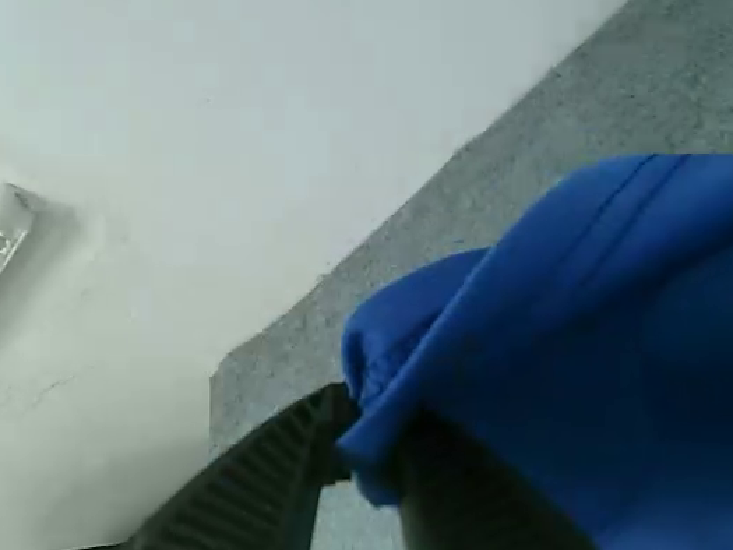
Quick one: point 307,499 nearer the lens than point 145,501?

Yes.

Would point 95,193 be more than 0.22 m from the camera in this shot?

Yes.

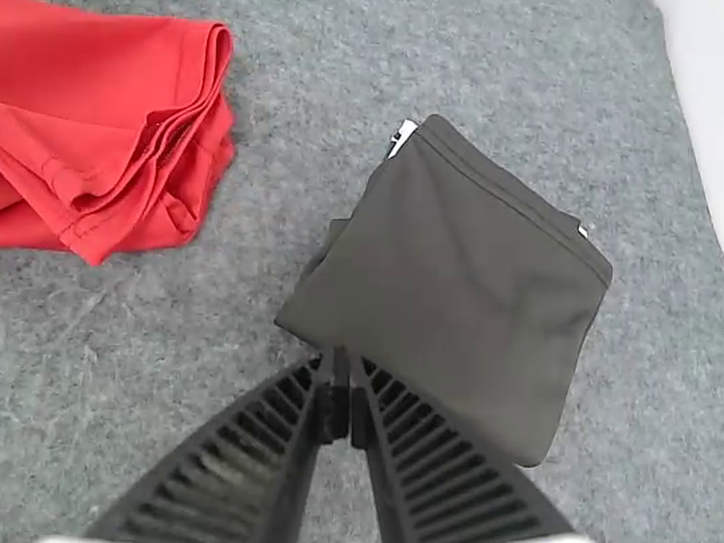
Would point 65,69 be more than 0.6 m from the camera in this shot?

No.

